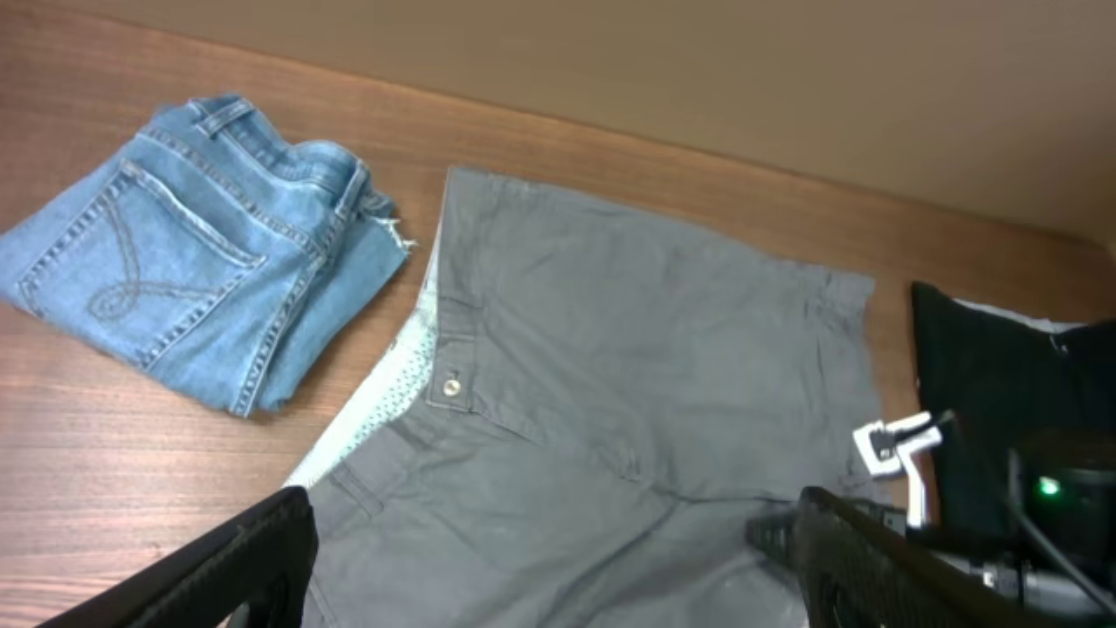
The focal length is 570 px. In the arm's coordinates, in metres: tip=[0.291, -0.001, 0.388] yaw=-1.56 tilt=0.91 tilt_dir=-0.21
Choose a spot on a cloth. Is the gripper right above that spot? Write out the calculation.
Cloth: at (211, 253)
Going straight down, the gripper lands at: (420, 558)
Offset right in the image ~ -0.185 m
Offset up in the image ~ 0.213 m
Image right, in the arm's axes = (cos(yaw), sin(yaw)) = (cos(-1.56), sin(-1.56)) = (0.011, -1.000)
Image up, in the arm's axes = (-sin(yaw), cos(yaw)) = (1.000, 0.011)
Move = offset right * image right + offset up * image up = -0.185 * (0.011, -1.000) + 0.213 * (1.000, 0.011) = (0.211, 0.187) m
Target = tip + move = (0.291, -0.001) + (0.211, 0.187) = (0.502, 0.186) m
Length of the move = sqrt(0.211**2 + 0.187**2) = 0.282 m
Lined up (within 0.02 m)? 0.282 >= 0.02, so no
